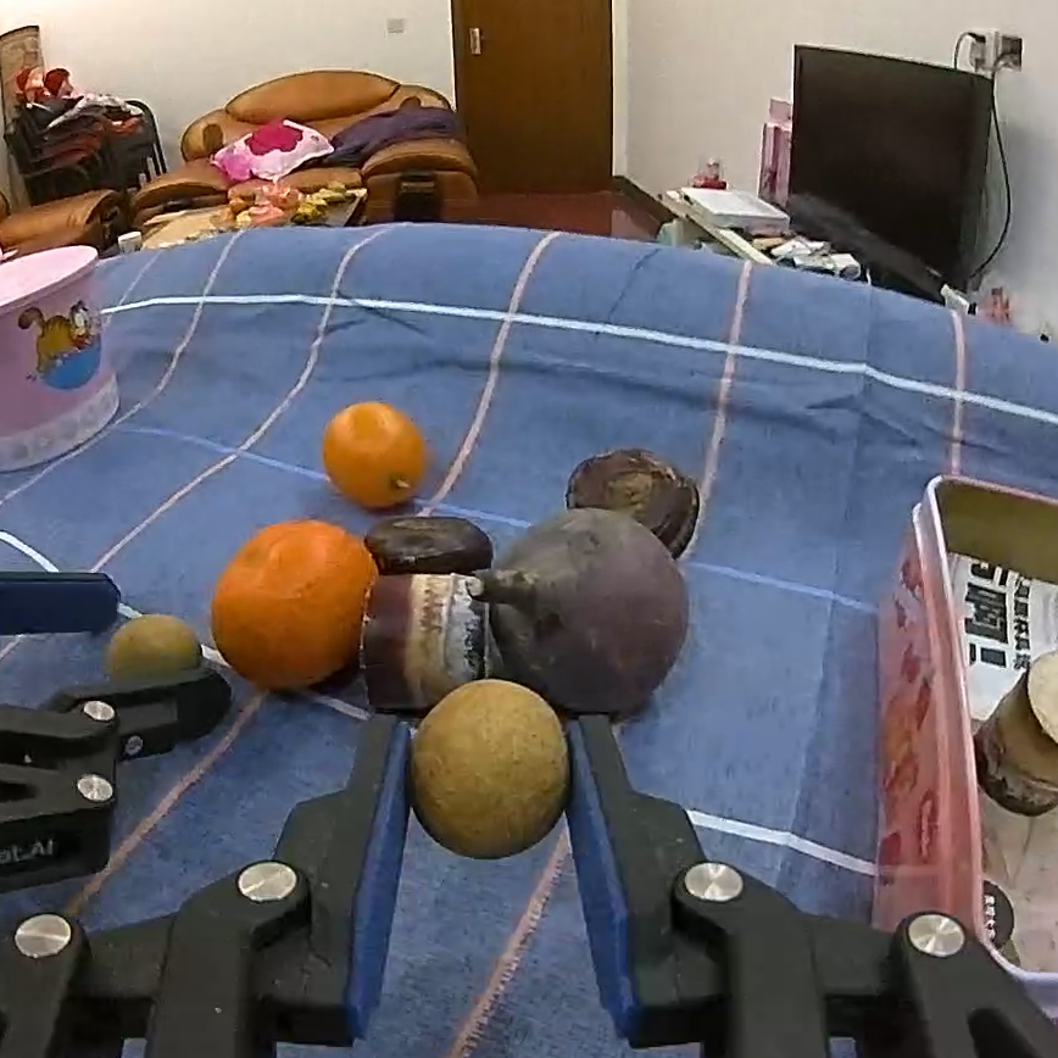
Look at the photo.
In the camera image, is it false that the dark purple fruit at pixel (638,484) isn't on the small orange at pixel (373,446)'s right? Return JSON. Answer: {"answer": "yes"}
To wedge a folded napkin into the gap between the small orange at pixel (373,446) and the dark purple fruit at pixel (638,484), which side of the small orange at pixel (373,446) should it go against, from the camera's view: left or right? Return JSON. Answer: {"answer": "right"}
